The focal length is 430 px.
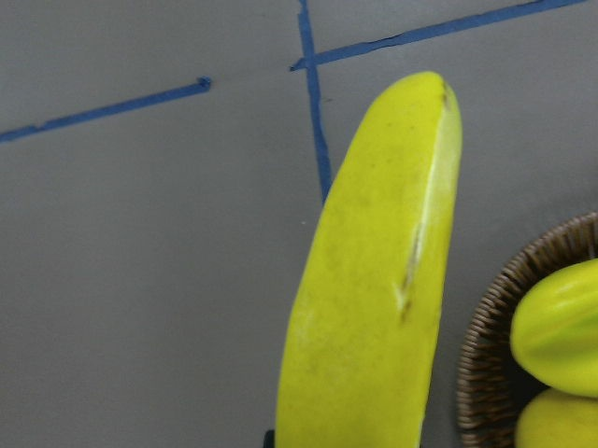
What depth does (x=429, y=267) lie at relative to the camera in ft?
0.37

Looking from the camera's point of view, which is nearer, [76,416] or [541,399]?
[541,399]

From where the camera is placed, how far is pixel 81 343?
360 millimetres

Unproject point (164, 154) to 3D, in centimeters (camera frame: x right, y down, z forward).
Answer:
(-11.6, -5.9, 37.1)

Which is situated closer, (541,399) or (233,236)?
(541,399)

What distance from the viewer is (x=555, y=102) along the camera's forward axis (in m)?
0.30

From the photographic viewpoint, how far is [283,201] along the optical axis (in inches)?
13.33

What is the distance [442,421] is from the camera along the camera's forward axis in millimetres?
284

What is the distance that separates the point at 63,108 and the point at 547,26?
16.36 inches

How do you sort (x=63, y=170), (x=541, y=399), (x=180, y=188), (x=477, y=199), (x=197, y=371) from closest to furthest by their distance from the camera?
1. (x=541, y=399)
2. (x=477, y=199)
3. (x=197, y=371)
4. (x=180, y=188)
5. (x=63, y=170)

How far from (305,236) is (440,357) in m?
0.13

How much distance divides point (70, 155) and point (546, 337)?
1.304 ft

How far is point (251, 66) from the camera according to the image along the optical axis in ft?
1.20

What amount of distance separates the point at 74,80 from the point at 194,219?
0.19m

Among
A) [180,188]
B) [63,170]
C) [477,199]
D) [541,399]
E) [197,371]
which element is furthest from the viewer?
[63,170]

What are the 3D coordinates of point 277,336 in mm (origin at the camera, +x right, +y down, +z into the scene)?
(-17, 85, 321)

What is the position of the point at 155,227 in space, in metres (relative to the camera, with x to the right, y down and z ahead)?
(-0.121, 0.004, 0.362)

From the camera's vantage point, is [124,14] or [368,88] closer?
[368,88]

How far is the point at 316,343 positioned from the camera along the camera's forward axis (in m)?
0.11

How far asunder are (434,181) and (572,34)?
274 mm

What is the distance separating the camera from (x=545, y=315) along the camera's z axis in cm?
23.1

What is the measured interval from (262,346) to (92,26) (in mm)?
343

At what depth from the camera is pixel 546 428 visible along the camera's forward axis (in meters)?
0.22
